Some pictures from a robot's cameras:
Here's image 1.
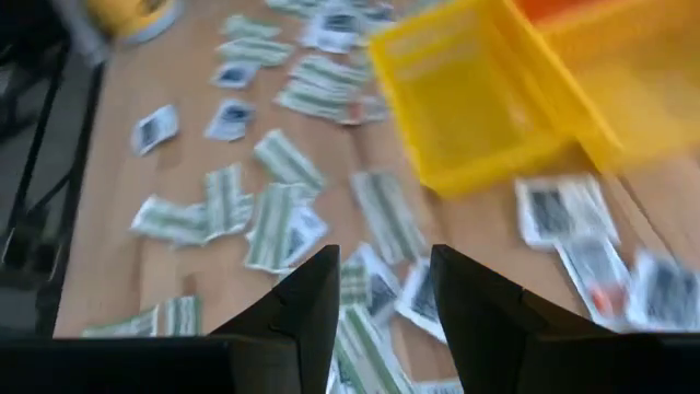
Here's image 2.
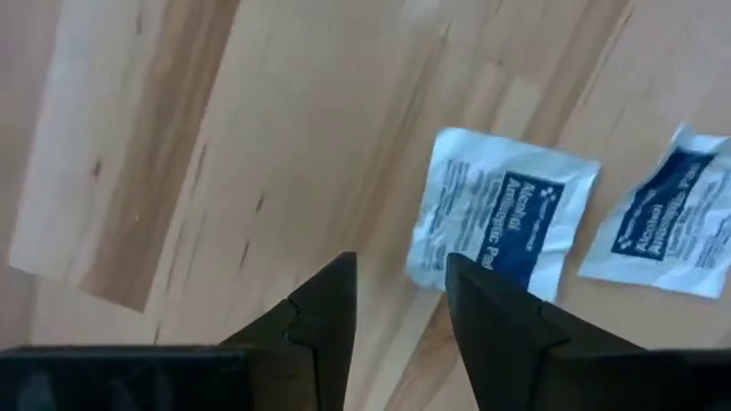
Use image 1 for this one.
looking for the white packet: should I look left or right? left
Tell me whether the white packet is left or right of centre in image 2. right
